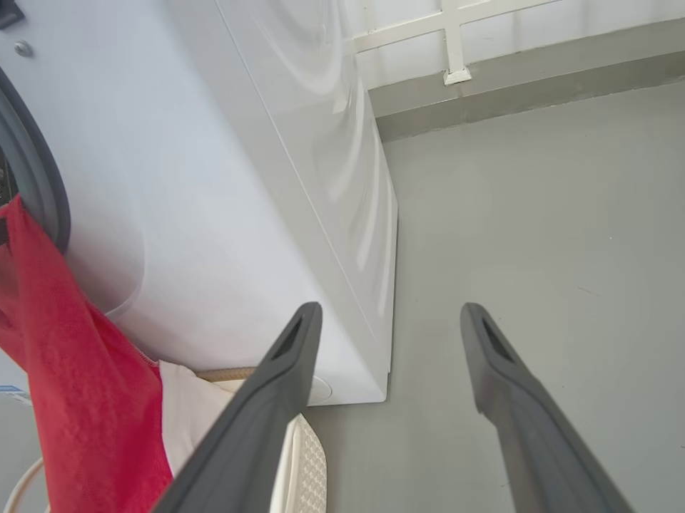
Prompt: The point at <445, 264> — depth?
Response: ~52 cm

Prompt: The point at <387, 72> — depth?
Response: ~86 cm

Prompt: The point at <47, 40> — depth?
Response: ~18 cm

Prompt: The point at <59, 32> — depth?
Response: ~16 cm

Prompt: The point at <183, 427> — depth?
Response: ~34 cm

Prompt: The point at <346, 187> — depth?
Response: ~36 cm

